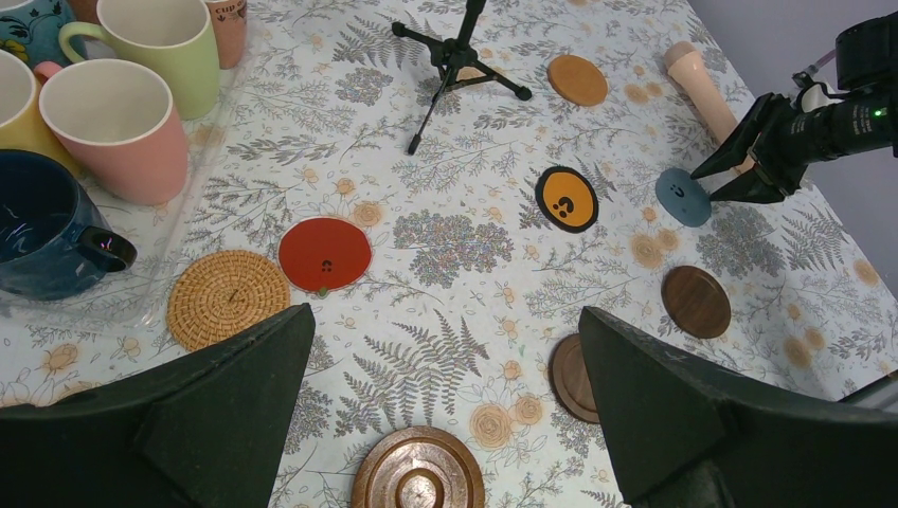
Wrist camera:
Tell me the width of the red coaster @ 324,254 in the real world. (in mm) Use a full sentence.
To grasp the red coaster @ 324,254, the gripper must open about 87mm.

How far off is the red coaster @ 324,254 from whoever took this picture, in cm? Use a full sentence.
The range from the camera to the red coaster @ 324,254 is 43.6cm.

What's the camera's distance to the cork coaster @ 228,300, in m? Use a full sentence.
From the viewpoint of this photo, the cork coaster @ 228,300 is 0.394m away.

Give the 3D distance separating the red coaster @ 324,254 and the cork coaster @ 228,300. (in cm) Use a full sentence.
The real-world distance between the red coaster @ 324,254 and the cork coaster @ 228,300 is approximately 9.3cm.

